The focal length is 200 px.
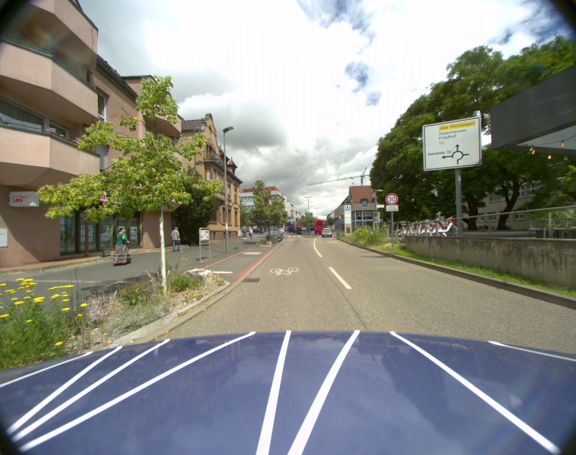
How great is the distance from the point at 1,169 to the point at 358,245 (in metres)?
17.0

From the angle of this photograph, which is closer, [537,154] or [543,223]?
[537,154]

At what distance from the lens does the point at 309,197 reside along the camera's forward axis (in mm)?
43857

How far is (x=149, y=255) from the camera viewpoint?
12498 mm

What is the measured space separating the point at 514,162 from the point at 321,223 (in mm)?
33706

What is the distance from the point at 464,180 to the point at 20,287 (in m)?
25.0

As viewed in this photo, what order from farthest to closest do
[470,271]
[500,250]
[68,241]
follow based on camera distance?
[68,241], [470,271], [500,250]

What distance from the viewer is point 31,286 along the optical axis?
5.90 meters

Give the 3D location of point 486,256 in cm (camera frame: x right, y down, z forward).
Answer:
(574, 78, 589)

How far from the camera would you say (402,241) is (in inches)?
476

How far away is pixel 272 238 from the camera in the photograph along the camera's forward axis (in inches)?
972

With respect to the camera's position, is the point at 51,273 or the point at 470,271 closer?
the point at 470,271

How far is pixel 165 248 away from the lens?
15.9 meters

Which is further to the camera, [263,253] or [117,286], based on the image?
[263,253]

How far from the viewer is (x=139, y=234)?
16.3m

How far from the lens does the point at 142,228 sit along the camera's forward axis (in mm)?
13619

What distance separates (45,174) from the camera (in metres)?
6.91

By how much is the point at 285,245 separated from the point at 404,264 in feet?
45.8

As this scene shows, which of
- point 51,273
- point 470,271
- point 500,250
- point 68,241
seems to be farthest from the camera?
point 68,241

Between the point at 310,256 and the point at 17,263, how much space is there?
481 inches

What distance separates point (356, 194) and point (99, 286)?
72.9 metres

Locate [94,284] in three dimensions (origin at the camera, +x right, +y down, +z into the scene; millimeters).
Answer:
(-5843, 1656, 6069)

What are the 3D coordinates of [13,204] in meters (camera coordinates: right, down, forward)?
(-9.57, -0.86, 7.03)
